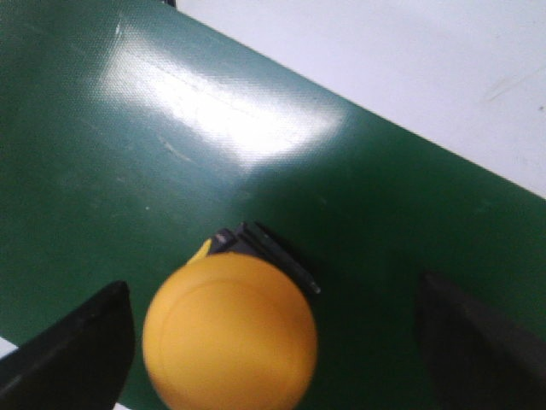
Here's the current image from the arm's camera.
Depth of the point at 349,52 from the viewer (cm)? 23.0 cm
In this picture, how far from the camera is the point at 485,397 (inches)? 3.3 in
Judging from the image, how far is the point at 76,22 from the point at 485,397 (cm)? 18.0 cm
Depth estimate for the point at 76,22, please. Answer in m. 0.167 m
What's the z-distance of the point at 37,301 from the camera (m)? 0.169 m
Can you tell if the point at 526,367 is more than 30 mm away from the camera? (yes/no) yes
